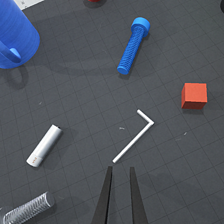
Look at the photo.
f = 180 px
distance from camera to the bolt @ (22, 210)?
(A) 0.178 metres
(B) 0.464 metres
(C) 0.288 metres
(A) 0.178 metres
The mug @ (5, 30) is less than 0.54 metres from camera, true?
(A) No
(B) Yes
(B) Yes
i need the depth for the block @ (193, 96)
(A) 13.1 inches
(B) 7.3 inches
(B) 7.3 inches
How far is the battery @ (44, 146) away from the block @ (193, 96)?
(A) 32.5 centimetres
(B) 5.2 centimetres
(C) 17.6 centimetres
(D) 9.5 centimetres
(C) 17.6 centimetres
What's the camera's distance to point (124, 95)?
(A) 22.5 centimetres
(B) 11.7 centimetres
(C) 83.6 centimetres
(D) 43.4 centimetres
(A) 22.5 centimetres
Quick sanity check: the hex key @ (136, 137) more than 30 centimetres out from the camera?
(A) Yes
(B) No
(B) No
